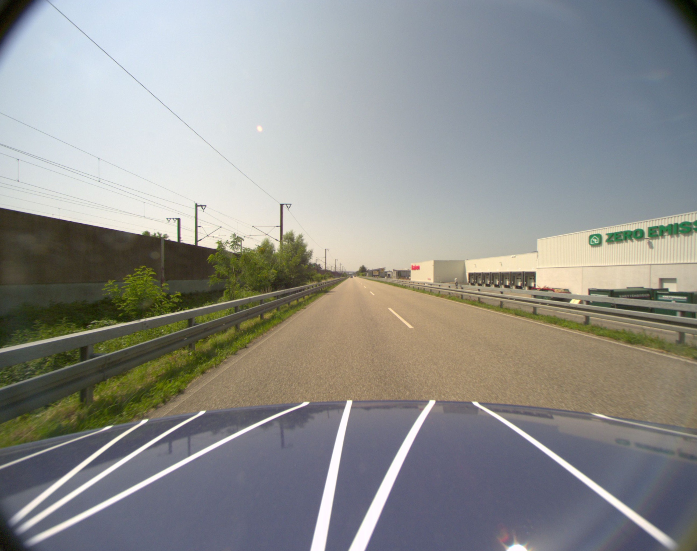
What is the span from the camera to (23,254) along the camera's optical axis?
7499 millimetres

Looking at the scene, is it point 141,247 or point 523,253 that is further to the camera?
point 523,253

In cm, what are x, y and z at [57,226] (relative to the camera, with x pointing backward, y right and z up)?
(-839, -1000, 175)

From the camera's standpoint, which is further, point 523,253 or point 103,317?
point 523,253

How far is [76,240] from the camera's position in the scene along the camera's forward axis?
352 inches

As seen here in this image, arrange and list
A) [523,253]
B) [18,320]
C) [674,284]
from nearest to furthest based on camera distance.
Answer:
[18,320]
[674,284]
[523,253]

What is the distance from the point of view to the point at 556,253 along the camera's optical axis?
1258 inches

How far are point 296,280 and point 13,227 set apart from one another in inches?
715

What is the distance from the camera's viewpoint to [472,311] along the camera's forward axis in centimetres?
1040

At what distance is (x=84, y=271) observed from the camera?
9.21 m

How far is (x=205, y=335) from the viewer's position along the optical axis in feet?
16.4

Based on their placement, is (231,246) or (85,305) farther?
(231,246)

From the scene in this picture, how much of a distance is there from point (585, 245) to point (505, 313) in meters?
28.4

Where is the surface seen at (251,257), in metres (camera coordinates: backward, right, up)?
(-12.51, -5.05, 1.07)

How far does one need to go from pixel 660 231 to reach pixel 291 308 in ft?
106

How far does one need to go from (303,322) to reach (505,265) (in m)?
70.6

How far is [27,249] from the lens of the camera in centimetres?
760

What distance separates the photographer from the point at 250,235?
3551 cm

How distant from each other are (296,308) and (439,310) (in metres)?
6.76

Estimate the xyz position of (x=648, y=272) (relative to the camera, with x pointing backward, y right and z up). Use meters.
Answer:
(-22.43, 27.38, 0.49)

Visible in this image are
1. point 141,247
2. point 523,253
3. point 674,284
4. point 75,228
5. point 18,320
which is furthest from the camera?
point 523,253

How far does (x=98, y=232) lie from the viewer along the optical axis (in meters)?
9.73

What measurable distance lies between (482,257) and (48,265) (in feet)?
274
